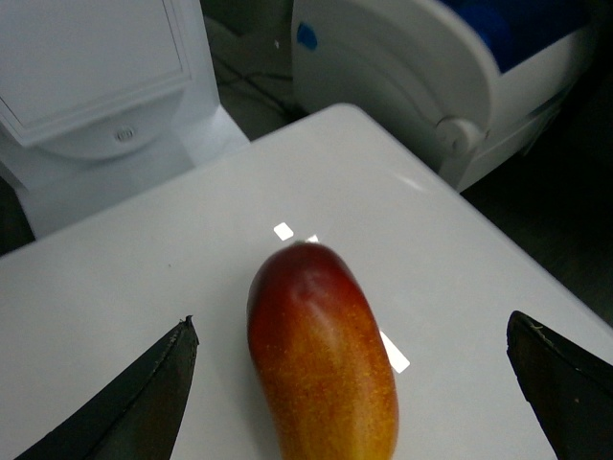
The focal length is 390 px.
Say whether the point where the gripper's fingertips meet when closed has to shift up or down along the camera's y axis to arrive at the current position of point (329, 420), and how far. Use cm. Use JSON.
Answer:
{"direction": "down", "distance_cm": 4.9}

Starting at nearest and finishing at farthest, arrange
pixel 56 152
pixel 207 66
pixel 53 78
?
pixel 53 78, pixel 56 152, pixel 207 66

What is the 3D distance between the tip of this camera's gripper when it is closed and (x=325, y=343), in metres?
0.063

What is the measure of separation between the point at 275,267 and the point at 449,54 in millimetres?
193

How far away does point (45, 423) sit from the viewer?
0.626 feet

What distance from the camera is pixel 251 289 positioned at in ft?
0.625

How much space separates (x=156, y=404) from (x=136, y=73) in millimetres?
240

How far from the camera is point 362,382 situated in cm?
15.7

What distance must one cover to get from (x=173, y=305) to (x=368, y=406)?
0.430 ft

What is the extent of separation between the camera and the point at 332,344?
16.0 centimetres

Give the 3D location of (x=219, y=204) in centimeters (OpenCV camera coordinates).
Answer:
(-6.7, -2.4, 26.9)

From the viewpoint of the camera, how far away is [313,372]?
0.510 ft

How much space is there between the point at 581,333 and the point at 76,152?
361 millimetres

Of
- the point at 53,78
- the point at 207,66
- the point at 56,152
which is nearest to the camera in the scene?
the point at 53,78

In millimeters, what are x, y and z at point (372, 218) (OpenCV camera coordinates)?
(39, -15, 272)

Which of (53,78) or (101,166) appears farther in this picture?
(101,166)

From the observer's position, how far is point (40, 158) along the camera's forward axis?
0.274 metres

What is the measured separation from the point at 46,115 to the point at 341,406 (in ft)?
0.787

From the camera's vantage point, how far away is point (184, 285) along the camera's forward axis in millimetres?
235

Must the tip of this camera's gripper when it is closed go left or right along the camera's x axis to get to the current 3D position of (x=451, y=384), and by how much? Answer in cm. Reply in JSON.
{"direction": "right", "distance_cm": 6.6}

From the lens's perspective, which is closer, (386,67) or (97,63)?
(97,63)

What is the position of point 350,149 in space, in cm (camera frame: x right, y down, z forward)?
(2.6, -6.8, 29.6)

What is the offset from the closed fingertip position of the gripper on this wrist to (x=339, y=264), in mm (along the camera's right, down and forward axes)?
(3, -10, 93)

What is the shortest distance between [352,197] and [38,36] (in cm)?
20.6

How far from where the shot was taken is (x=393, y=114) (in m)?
0.314

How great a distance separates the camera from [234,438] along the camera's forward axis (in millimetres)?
186
